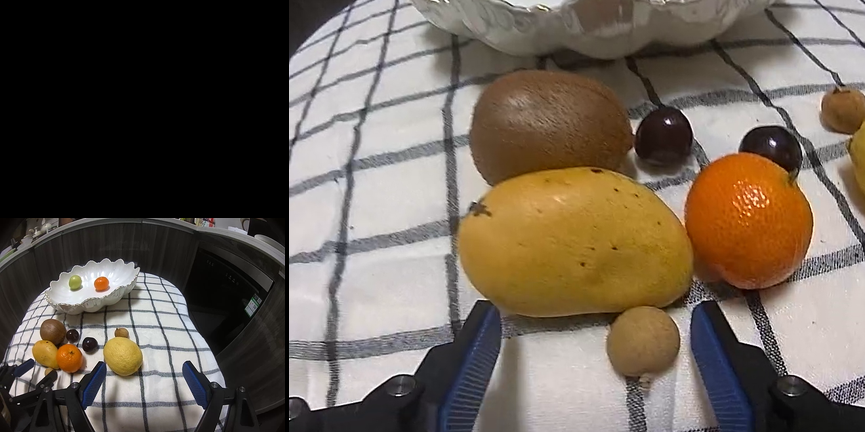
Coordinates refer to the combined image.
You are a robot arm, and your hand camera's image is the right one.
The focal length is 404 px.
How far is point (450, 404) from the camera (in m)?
0.07
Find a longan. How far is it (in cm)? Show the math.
Position in the image: (643, 341)
Endpoints: (606, 346), (680, 336)
Apparent size = √((680 − 606)² + (346 − 336)²) = 75 px
Physical size ≈ 2.3 cm
Distance = focal length × physical size / apparent size = 404 × 2.3 / 75 = 12.4 cm
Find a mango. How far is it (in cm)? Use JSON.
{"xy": [574, 242], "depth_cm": 11.8}
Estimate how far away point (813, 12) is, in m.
0.26
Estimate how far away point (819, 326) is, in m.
0.13
